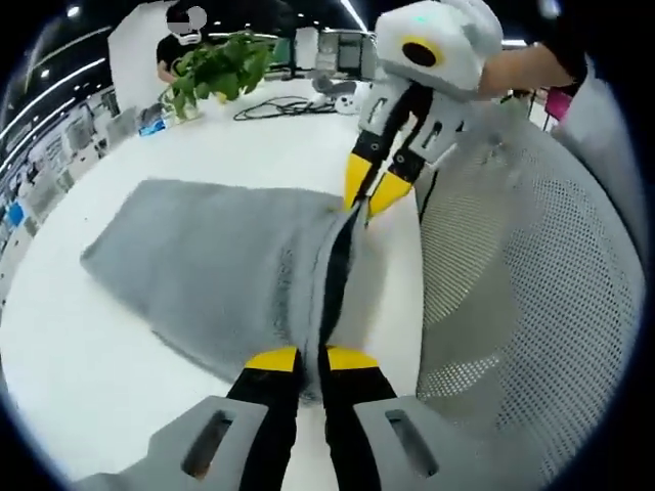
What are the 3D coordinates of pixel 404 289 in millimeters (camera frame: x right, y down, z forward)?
(72, 35, 174)

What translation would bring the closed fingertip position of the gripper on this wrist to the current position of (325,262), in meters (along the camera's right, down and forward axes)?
(0.006, -0.042, 0.016)

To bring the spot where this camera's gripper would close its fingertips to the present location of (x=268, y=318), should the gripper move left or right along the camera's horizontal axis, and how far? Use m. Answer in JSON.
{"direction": "left", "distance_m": 0.033}

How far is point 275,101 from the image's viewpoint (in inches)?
25.28

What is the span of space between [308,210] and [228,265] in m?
0.090

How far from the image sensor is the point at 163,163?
35.2cm

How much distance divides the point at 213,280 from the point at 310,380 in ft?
0.372

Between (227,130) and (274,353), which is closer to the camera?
(274,353)

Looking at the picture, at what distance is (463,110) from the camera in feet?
0.368

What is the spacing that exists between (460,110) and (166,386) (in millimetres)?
310

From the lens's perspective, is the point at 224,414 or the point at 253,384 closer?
the point at 224,414

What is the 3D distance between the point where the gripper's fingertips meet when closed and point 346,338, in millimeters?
35

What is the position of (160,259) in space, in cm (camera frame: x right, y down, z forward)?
(-15.8, 1.0, 17.2)

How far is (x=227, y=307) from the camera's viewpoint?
149 millimetres

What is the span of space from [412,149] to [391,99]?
0.047 meters

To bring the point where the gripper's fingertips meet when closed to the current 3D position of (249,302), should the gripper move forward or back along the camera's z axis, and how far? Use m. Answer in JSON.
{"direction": "forward", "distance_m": 0.028}

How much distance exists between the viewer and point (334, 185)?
27.0 centimetres

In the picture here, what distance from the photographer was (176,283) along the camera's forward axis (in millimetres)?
157

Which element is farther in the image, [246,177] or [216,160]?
[216,160]

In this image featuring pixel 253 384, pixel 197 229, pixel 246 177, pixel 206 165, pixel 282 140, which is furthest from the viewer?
pixel 282 140

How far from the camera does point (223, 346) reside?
0.427 ft

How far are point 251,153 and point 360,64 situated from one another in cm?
621.5

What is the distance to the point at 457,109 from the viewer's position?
0.114 meters

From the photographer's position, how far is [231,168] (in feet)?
1.005

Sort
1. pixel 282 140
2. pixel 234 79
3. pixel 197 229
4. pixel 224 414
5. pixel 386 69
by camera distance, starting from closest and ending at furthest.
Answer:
pixel 224 414
pixel 386 69
pixel 197 229
pixel 282 140
pixel 234 79

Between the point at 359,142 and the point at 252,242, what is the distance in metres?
0.126

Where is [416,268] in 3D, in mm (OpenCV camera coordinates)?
(89, 19, 189)
